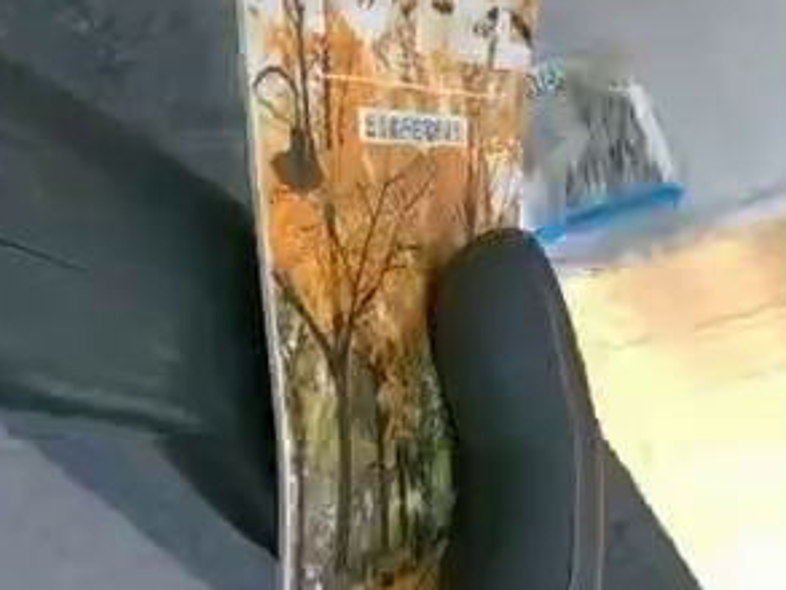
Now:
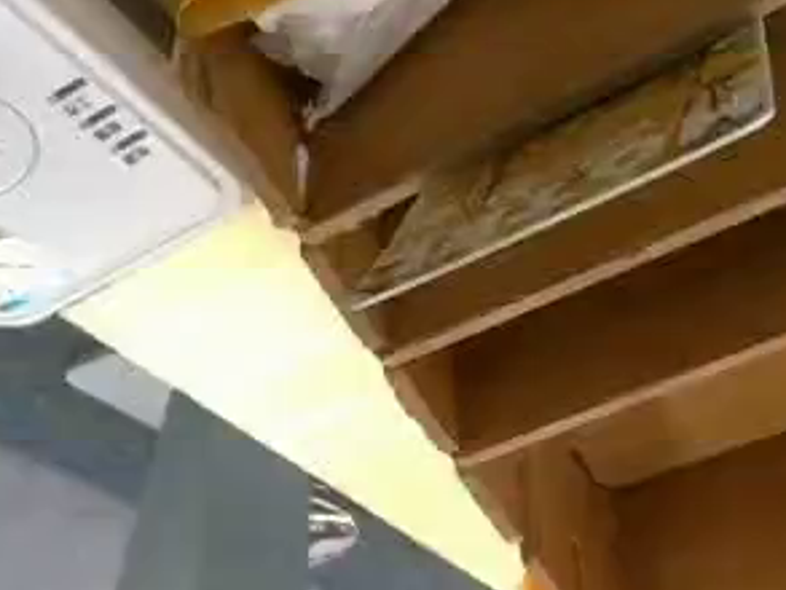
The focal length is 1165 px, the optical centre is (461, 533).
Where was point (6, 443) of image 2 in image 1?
[174, 555]
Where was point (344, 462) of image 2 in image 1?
out of view
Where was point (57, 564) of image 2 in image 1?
out of view
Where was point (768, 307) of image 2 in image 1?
out of view
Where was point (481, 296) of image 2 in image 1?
out of view
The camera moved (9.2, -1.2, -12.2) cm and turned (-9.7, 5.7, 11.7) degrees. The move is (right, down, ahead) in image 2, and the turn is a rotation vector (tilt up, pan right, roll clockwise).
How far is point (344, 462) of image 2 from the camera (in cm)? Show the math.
Same point in image 1: out of view, so can't triangulate
Depth by eye: about 40.8 cm
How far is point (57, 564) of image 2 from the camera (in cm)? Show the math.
Same point in image 1: out of view, so can't triangulate
Depth by eye: about 214.6 cm
